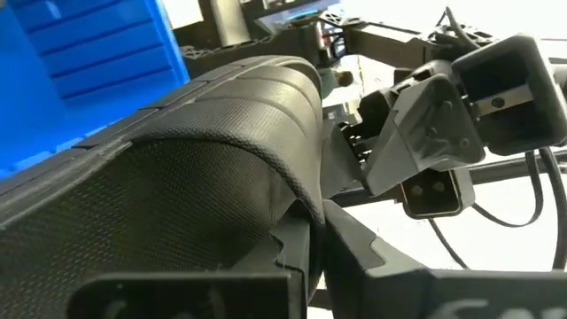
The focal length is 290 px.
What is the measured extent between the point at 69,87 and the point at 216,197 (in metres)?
0.352

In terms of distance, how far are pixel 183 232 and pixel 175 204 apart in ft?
0.044

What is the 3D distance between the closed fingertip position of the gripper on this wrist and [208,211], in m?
0.052

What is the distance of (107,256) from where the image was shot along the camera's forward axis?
10.3 centimetres

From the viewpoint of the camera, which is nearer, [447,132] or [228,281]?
[228,281]

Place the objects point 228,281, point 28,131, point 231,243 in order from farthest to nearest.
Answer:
point 28,131 > point 231,243 > point 228,281

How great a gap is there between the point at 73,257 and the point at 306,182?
0.261 feet

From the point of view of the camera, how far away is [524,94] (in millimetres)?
161

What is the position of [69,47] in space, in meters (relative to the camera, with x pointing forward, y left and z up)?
(0.343, 0.262, 0.138)

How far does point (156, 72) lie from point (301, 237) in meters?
0.353

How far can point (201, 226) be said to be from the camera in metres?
0.130

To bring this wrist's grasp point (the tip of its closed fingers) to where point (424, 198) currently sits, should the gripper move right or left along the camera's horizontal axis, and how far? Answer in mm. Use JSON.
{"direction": "right", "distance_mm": 108}

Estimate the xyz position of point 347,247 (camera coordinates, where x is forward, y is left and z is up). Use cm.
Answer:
(6.8, -1.5, -2.1)

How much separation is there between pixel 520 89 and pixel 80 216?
21.9 cm

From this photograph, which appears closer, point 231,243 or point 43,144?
point 231,243

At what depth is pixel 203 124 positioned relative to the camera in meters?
0.082

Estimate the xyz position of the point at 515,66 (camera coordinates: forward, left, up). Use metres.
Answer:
(0.162, -0.131, 0.055)

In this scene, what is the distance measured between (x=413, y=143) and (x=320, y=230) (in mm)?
139

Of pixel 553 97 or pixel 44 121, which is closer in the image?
pixel 553 97

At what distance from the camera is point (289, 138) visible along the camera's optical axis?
0.300ft

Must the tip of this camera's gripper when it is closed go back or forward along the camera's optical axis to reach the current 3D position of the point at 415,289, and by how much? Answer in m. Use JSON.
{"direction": "back", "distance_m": 0.071}

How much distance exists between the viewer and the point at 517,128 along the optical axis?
16.6cm

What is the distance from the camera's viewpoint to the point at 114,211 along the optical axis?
0.336 feet

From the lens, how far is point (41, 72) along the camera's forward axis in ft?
1.135

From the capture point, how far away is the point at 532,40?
6.10 inches

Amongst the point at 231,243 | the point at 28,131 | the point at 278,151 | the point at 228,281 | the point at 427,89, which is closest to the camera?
the point at 228,281

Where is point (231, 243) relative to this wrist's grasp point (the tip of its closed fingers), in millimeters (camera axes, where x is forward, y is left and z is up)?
(27, 36, -20)
